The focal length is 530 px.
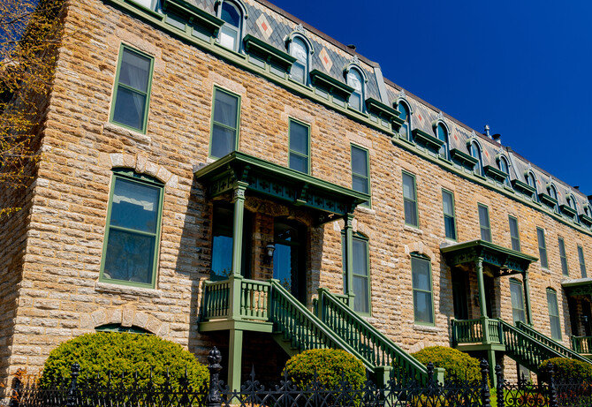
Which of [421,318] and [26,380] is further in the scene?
[421,318]

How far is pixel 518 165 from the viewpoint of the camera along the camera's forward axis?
25860 millimetres

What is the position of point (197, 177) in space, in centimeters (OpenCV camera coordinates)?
(-227, -62, 1271)

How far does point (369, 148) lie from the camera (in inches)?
696

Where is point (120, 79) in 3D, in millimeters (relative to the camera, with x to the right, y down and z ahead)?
(-3898, -2786, 12331)

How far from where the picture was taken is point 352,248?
15.8 metres

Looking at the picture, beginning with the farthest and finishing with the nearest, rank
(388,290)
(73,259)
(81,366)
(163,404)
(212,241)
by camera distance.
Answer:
1. (388,290)
2. (212,241)
3. (73,259)
4. (81,366)
5. (163,404)

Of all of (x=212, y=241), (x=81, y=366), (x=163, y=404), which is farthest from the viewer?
(x=212, y=241)

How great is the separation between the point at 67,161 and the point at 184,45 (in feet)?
14.8

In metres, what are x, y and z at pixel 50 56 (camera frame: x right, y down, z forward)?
(-5.11, -3.11, 11.69)

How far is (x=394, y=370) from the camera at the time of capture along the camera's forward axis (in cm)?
1089

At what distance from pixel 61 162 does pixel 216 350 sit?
6.79 meters

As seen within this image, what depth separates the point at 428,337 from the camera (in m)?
17.2

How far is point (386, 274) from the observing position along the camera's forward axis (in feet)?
54.4

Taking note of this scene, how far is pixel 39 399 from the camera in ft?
29.2

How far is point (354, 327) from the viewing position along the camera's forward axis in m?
12.3

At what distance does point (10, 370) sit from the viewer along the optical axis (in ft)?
31.8

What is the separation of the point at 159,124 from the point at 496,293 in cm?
1468

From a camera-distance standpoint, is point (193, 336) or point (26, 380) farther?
point (193, 336)

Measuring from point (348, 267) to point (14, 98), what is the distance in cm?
993

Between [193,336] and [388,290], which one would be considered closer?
[193,336]

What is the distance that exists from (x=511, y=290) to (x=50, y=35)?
18485mm

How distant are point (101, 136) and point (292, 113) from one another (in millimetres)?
5832
